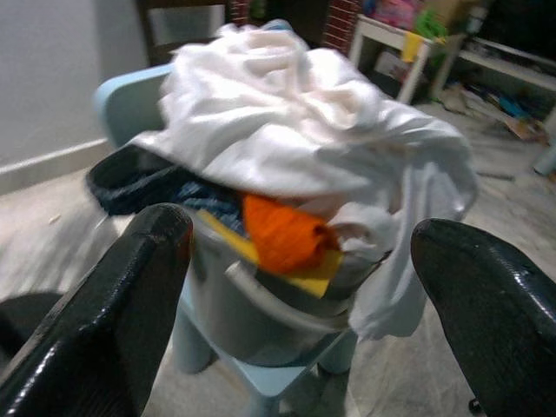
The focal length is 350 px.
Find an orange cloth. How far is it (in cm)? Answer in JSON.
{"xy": [290, 238], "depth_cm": 28.2}
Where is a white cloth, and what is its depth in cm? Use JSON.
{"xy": [269, 116], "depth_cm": 30.2}
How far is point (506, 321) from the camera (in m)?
0.064
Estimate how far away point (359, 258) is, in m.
0.324
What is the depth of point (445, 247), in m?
0.084
